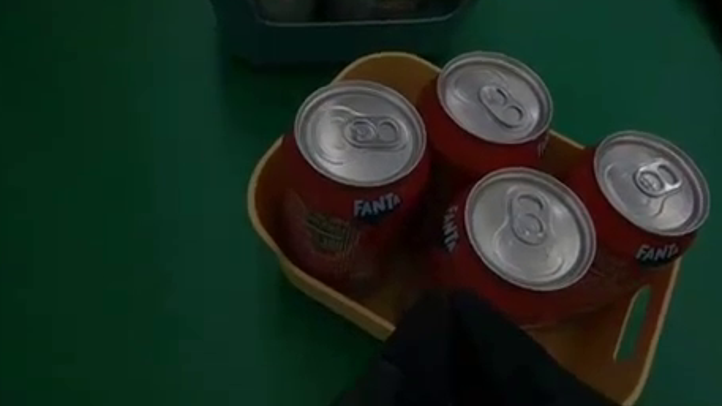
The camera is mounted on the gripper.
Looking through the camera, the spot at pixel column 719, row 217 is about 37.0 centimetres away.
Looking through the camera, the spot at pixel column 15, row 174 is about 32.0 centimetres away.
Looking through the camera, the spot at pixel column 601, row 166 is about 21.6 centimetres away.
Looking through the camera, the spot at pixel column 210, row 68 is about 38.2 centimetres away.
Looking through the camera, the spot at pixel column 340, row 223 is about 21.2 centimetres away.
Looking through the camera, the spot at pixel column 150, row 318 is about 28.5 centimetres away.
